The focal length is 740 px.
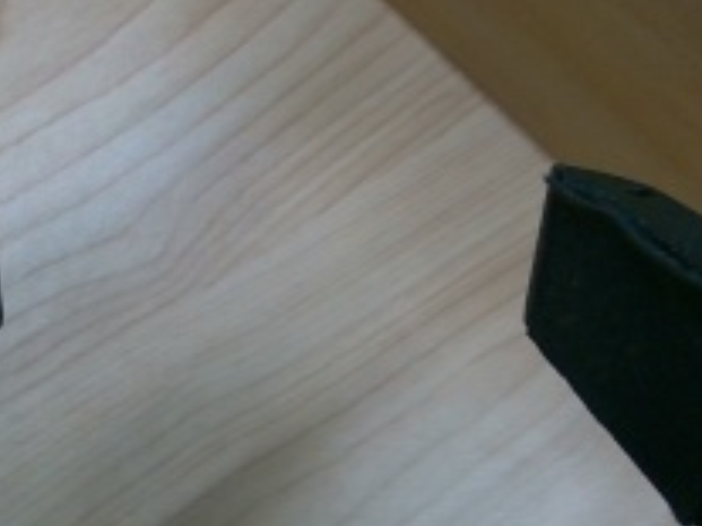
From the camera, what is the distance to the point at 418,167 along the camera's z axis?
16.9cm

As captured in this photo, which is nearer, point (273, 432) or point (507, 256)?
point (273, 432)

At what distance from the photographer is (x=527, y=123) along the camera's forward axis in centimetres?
17.9

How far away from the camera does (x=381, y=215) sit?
161mm

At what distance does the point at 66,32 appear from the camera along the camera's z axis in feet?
0.513

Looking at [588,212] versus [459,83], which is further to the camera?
[459,83]

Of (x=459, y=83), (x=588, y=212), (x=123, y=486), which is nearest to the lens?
(x=588, y=212)

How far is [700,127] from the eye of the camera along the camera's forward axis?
15.2cm

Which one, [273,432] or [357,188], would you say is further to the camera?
[357,188]

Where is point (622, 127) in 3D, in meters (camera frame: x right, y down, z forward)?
(0.055, -0.028, 0.163)

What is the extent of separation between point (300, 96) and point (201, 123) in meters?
0.025

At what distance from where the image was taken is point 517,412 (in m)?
0.151

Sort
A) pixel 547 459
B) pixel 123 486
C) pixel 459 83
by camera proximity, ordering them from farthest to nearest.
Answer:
pixel 459 83
pixel 547 459
pixel 123 486

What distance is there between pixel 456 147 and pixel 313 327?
5.7 centimetres

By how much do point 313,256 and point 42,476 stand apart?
67 millimetres

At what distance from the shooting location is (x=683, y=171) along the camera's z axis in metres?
0.160

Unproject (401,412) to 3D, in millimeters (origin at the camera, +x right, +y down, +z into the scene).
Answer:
(9, 28, 144)

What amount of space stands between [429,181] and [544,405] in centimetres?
5.2

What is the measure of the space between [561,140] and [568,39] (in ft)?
0.079

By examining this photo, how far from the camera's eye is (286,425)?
136mm

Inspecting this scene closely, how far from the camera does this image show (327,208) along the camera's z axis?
0.516 feet

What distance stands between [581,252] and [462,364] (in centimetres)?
7.1

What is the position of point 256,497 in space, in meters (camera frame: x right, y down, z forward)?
(-0.017, 0.041, 0.130)
